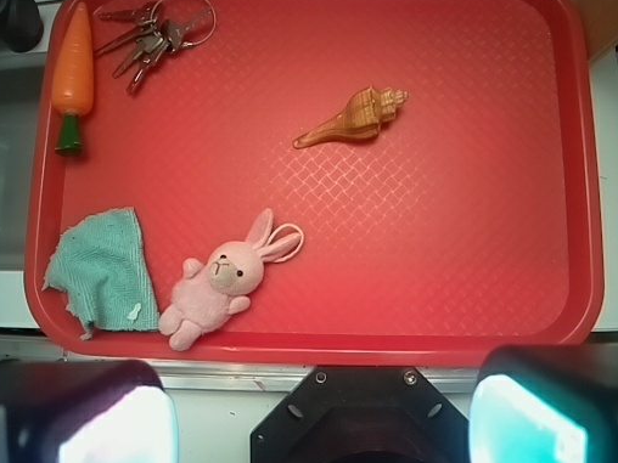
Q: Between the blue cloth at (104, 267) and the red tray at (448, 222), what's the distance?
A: Approximately 25.5 cm.
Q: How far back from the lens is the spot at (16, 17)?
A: Approximately 30.3 cm.
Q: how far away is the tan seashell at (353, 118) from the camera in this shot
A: Approximately 28.4 cm.
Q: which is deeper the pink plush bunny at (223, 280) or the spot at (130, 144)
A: The spot at (130, 144).
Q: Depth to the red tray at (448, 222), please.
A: Approximately 29.2 cm.
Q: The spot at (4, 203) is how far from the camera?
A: Approximately 34.7 cm.
